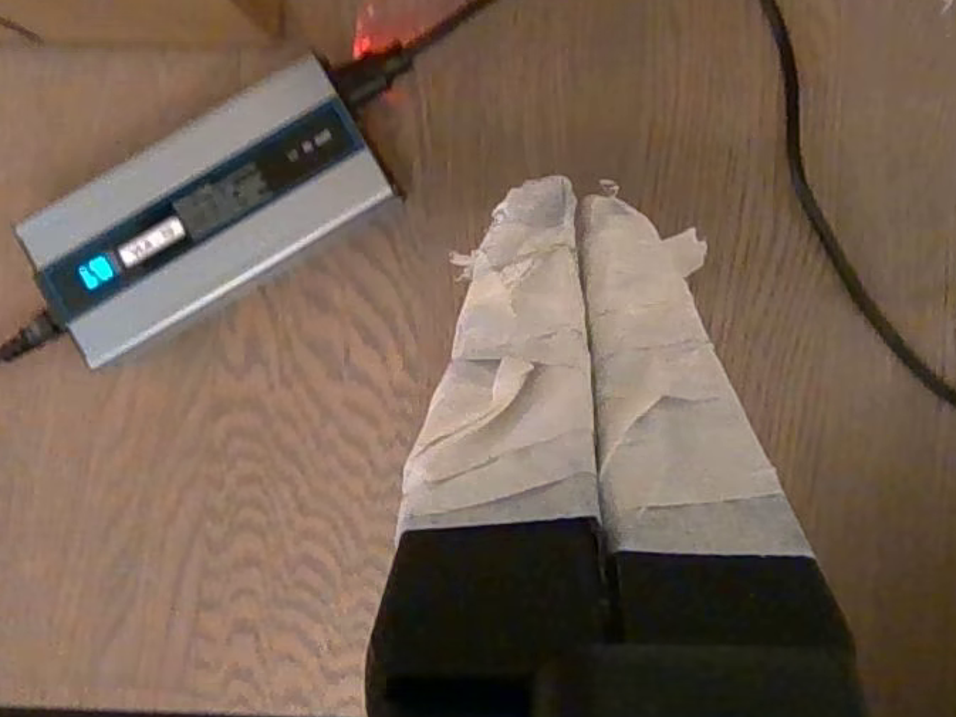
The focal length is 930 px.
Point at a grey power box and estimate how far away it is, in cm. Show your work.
Pixel: (196, 217)
Opposite edges: (50, 306), (356, 125)
Size in pixels = √((356 - 50)² + (306 - 125)²) = 356 px
Actual size ≈ 22.5 cm
Distance = focal length · actual size / size in pixels = 930 · 22.5 / 356 = 58.8 cm
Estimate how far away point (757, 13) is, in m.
0.63
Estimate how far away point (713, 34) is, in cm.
63.4
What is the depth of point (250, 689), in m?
0.63
